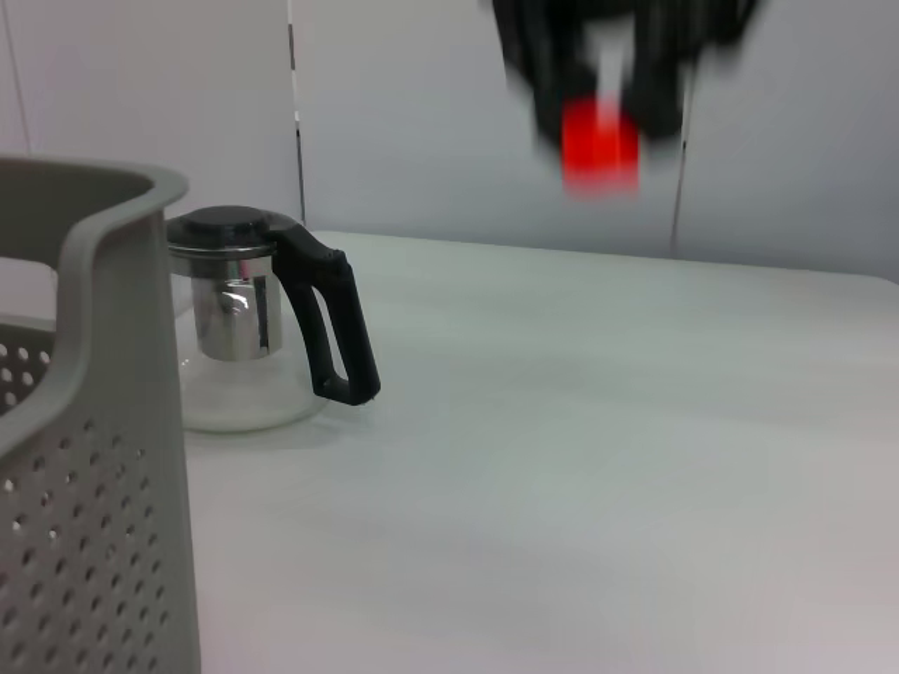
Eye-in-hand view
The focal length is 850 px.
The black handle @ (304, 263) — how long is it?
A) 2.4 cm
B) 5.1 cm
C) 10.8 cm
C
